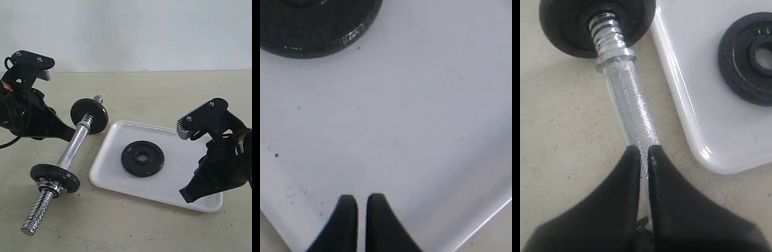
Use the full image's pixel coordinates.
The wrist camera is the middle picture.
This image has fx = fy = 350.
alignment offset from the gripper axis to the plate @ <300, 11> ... left: 3 cm; up: 6 cm
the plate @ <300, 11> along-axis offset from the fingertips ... 9 cm
